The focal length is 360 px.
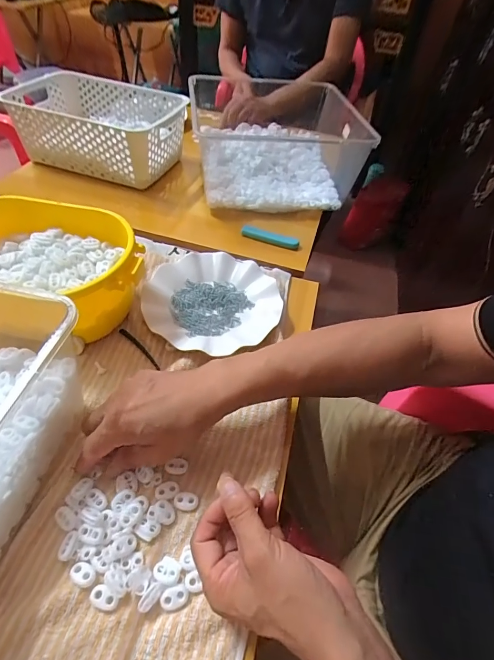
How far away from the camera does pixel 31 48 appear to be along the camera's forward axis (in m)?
1.99

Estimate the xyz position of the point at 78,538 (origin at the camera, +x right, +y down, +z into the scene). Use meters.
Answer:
(-0.142, 0.176, 0.294)

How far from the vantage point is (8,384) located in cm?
31.9

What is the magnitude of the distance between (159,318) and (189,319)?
0.04 meters

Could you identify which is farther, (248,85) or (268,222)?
(248,85)

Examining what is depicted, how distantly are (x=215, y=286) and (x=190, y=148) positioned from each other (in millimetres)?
409

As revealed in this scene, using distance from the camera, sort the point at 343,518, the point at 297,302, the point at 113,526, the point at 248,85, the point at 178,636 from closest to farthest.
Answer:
the point at 178,636, the point at 113,526, the point at 343,518, the point at 297,302, the point at 248,85

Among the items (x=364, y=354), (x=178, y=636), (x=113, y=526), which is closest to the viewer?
(x=178, y=636)

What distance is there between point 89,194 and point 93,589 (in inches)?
24.44

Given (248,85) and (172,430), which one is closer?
(172,430)

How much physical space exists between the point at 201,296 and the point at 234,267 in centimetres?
7.7

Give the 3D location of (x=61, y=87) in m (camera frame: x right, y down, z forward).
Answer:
(-0.387, -0.503, 0.751)

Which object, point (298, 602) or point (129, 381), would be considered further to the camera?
point (129, 381)

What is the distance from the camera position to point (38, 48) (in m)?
2.01

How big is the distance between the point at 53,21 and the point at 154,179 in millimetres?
1899

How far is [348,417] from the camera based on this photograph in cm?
45.7

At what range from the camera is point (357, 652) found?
0.696 feet

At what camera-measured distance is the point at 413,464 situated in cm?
43.2

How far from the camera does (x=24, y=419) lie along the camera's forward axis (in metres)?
0.29

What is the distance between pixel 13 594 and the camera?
268mm

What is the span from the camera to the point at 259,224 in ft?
2.15

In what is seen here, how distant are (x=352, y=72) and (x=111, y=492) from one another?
1743 mm

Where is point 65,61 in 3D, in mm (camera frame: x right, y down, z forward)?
(-1038, -1525, 2061)
